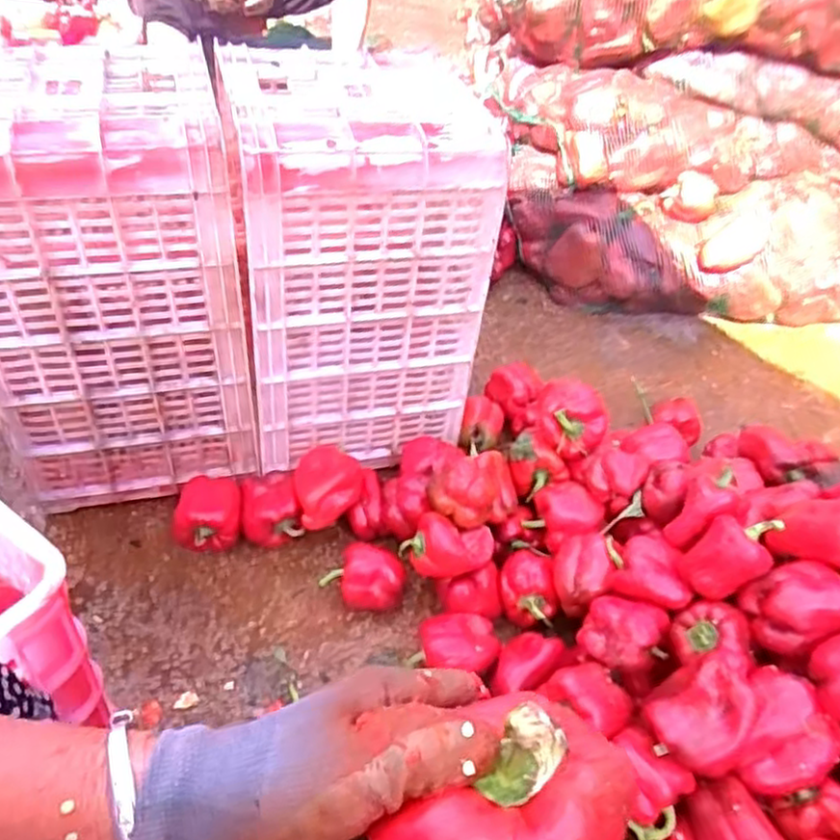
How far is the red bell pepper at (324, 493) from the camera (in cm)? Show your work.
Opposite edges: (321, 445), (321, 530)
True size ≈ 11.1 cm
Size in the image = 530 - 445 = 85 px
Focal length ≈ 710 px
Depth = focal length × true size / size in the image = 710 × 11.1 / 85 = 92.7 cm
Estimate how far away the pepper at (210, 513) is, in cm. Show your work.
Opposite edges: (202, 475), (202, 551)
True size ≈ 10.1 cm
Size in the image = 551 - 475 = 76 px
Depth = focal length × true size / size in the image = 710 × 10.1 / 76 = 94.4 cm
